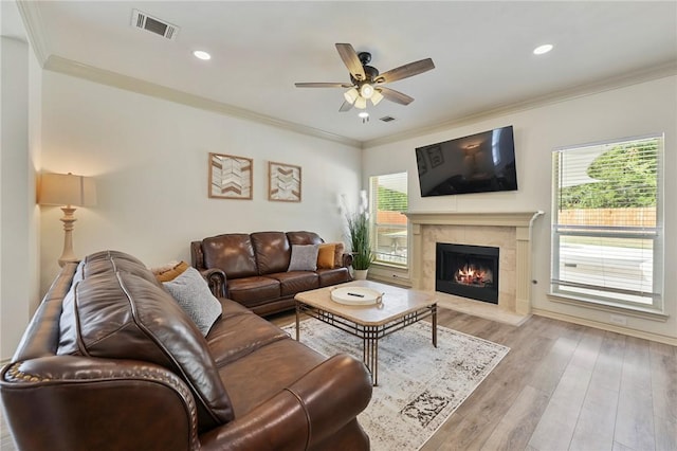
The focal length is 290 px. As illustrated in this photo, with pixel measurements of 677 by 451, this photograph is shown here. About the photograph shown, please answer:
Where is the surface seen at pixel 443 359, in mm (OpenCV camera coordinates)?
(878, 1117, 2420)

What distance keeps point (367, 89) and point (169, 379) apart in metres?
2.50

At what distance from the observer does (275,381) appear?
4.26 feet

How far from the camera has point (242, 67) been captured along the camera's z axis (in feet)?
9.38

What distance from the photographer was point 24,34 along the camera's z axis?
2.19 metres

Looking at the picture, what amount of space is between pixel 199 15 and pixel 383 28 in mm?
1382

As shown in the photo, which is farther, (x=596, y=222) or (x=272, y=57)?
(x=596, y=222)

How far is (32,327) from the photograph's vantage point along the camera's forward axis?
0.84m

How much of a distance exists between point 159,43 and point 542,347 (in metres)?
4.32

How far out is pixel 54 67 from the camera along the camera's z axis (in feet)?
9.11

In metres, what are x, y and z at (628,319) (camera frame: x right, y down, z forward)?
(2.94, 0.95, 2.93)

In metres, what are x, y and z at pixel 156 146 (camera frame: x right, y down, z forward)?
(-2.14, -0.92, 3.39)

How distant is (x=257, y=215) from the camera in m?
4.27

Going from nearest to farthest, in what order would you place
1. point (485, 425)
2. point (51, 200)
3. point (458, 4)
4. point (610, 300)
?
point (485, 425)
point (458, 4)
point (51, 200)
point (610, 300)

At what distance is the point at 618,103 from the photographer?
2979mm

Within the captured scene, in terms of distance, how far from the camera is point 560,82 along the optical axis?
3.08 meters

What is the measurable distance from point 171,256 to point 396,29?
3.37 m

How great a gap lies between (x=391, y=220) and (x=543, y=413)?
3.78 meters

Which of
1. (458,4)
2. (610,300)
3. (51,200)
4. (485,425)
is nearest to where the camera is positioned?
(485,425)

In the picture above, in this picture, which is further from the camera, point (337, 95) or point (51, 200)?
point (337, 95)

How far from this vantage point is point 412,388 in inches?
80.1

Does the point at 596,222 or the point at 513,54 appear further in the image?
the point at 596,222

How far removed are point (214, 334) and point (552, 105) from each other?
13.8 feet
